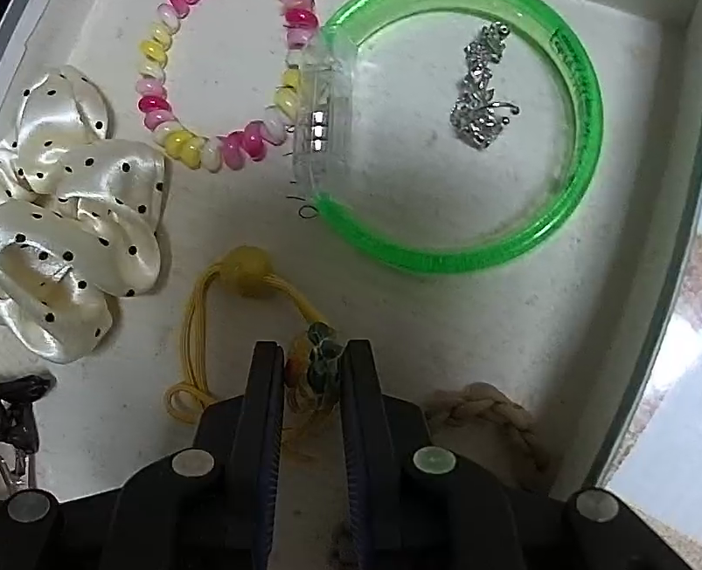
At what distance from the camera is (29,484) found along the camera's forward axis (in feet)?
0.544

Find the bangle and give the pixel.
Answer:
[496, 232]

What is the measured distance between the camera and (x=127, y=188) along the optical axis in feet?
0.444

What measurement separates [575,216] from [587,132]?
0.068 feet

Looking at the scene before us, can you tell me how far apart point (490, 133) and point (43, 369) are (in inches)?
6.41

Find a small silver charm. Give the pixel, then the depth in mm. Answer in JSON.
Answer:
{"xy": [483, 101], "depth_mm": 127}

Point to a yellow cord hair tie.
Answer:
(234,302)

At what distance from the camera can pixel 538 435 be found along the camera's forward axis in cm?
12.0

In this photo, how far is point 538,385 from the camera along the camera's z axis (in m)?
0.122

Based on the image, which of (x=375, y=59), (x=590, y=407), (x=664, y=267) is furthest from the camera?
(x=375, y=59)

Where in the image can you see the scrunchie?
(59, 206)

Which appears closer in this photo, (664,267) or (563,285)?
(664,267)

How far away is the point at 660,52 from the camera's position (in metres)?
0.115

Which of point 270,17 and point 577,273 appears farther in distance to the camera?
point 270,17

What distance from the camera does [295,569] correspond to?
136mm

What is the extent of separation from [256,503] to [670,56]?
0.459 ft

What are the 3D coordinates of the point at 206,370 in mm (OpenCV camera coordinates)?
(-40, 24, 146)

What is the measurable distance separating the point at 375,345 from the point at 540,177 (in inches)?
2.27

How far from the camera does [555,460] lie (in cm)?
11.8

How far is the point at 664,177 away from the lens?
0.369 feet

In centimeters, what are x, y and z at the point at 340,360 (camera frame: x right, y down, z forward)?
(-0.2, 1.8, 12.7)
